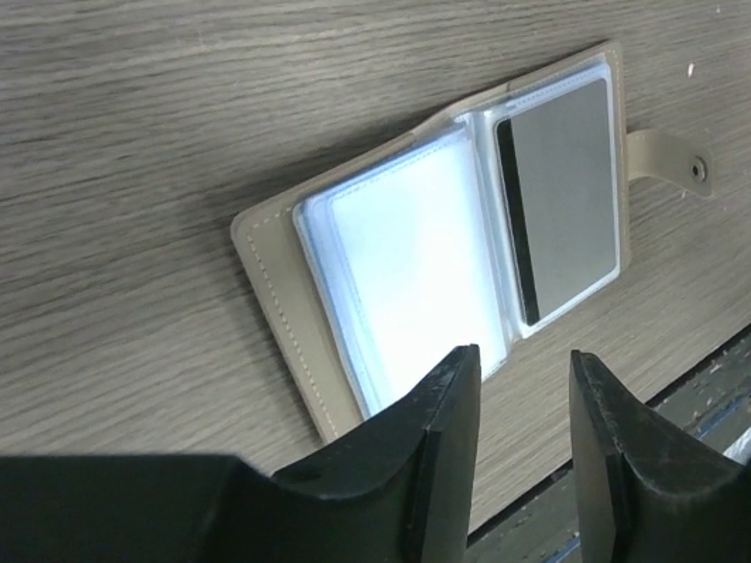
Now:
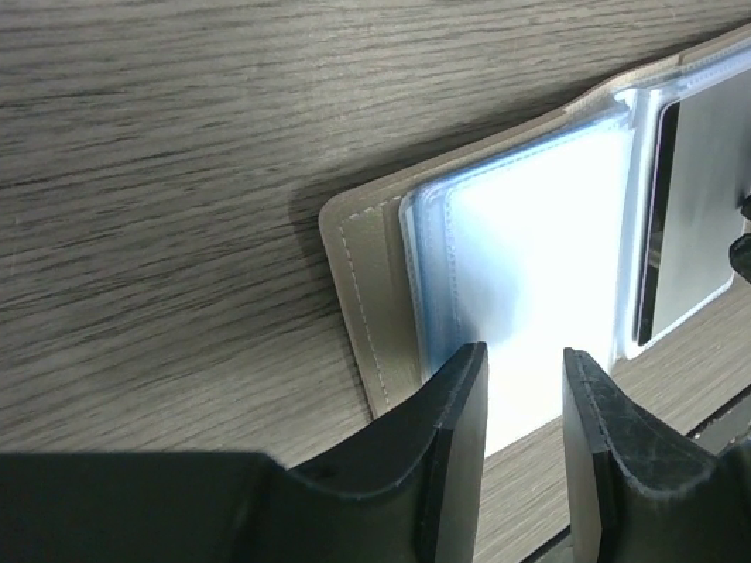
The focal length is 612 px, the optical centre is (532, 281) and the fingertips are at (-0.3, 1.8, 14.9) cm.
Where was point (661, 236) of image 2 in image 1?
[524, 231]
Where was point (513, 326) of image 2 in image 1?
[410, 310]
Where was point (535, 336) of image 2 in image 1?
[431, 318]
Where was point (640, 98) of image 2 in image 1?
[476, 118]
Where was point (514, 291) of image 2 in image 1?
[404, 281]
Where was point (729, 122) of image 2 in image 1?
[569, 133]
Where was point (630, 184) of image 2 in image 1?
[482, 187]
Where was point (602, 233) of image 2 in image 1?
[466, 228]
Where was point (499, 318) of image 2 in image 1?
[395, 304]
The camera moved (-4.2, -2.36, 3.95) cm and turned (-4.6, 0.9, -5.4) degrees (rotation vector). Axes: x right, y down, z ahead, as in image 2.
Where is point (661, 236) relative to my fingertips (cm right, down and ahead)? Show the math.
Match in image 1: (524, 231)
Lens distortion: small
Without the rotation = (524, 231) rotated by (4.6, -0.9, 5.4) degrees = (521, 180)
Shift in x = 521 - 661 = -140 px
Pixels from centre = 521 - 532 = -11 px
Depth = (focal length * move right - pixels from centre * move ahead) / shift = (612 * (-4.2) - (-11) * 3.95) / (-140) = (-2570.4 - (-43.45)) / (-140) = -2526.95 / (-140) = 18.0 cm
Right of the camera = (x - centre x) * depth / focal length = (661 - 532) * 18.0 / 612 = 3.8 cm
Down from the camera = (y - centre y) * depth / focal length = (236 - 281) * 18.0 / 612 = -1.3 cm
Offset = (right, down, depth) - fingertips = (3.8, -1.3, 18.0) - (-0.3, 1.8, 14.9) = (4.1, -3.1, 3.1) cm
Between the fingers? no
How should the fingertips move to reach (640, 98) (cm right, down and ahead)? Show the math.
Match in image 1: (476, 118)
Lens distortion: small
Without the rotation = (476, 118) rotated by (4.6, -0.9, 5.4) degrees = (483, 59)
Shift in x = 483 - 640 = -157 px
Pixels from centre = 483 - 532 = -49 px
Depth = (focal length * move right - pixels from centre * move ahead) / shift = (612 * (-4.2) - (-49) * 3.95) / (-157) = (-2570.4 - (-193.55)) / (-157) = -2376.85 / (-157) = 15.1 cm
Right of the camera = (x - centre x) * depth / focal length = (640 - 532) * 15.1 / 612 = 2.7 cm
Down from the camera = (y - centre y) * depth / focal length = (98 - 281) * 15.1 / 612 = -4.5 cm
Offset = (right, down, depth) - fingertips = (2.7, -4.5, 15.1) - (-0.3, 1.8, 14.9) = (3.0, -6.3, 0.2) cm
Between the fingers? no
